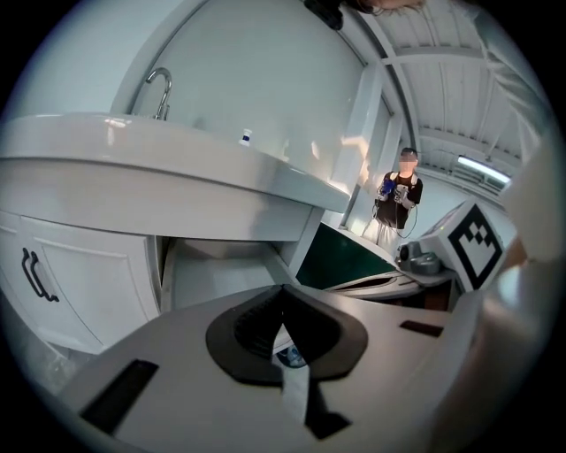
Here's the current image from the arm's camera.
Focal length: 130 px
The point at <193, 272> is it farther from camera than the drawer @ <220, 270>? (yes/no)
No
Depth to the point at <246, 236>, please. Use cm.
The point at <246, 236> has a depth from the camera of 22.6 centimetres.
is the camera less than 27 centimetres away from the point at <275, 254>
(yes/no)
No
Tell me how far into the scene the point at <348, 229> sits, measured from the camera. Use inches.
Relative to the camera, the point at <348, 229> sits at a depth of 76.0 inches.
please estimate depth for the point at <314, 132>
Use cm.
Relative to the camera, the point at <314, 132> sits at a depth of 87.8 centimetres.
